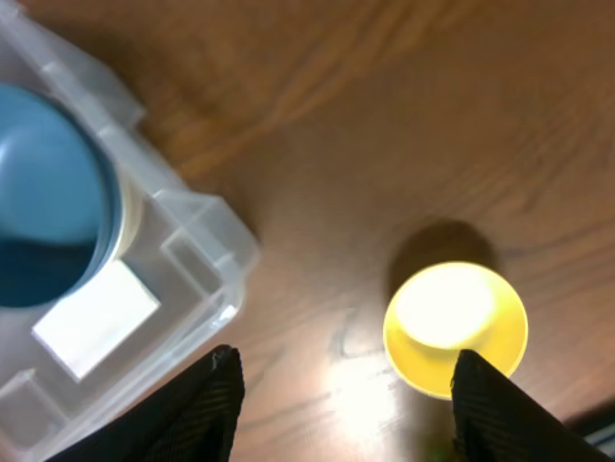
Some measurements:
Q: For this image, determine the depth of the spot at (100, 276). In inches, please. Answer in a sentence.
A: The scene depth at the spot at (100, 276) is 16.8 inches.
Q: What distance separates the spot at (520, 57) from the camera (inches)? Answer in a sentence.
A: The range from the camera to the spot at (520, 57) is 13.4 inches.
Q: Length of the straight line joining the spot at (556, 186) and the spot at (352, 89) (inches)? Answer in a sentence.
A: As the crow flies, the spot at (556, 186) to the spot at (352, 89) is 7.9 inches.
Q: How far away does the spot at (352, 89) sit from the point where this was shot (inches)? Answer in a sentence.
A: From the lens, the spot at (352, 89) is about 14.4 inches away.
Q: What distance is the spot at (556, 186) from the camera at (inches)? Answer in a sentence.
A: In this image, the depth of the spot at (556, 186) is roughly 13.8 inches.
